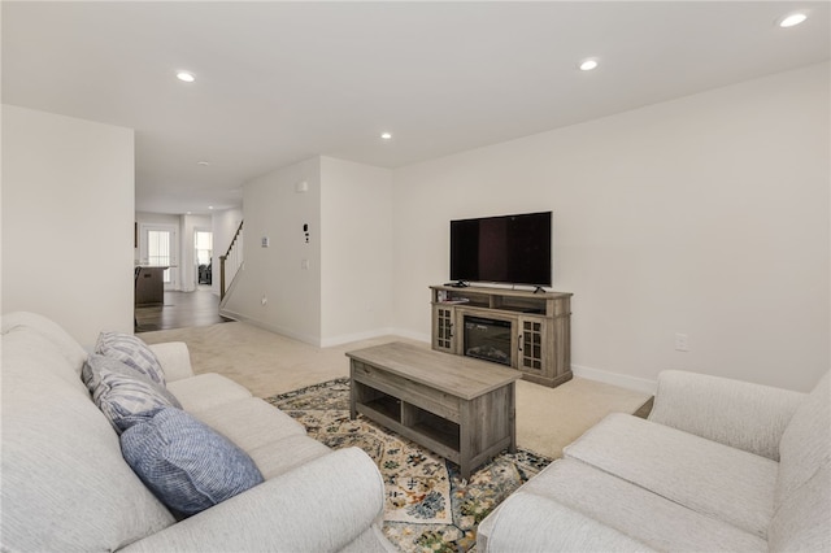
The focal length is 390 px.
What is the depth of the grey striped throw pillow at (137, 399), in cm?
123.6
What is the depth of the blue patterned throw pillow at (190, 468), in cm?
94.6
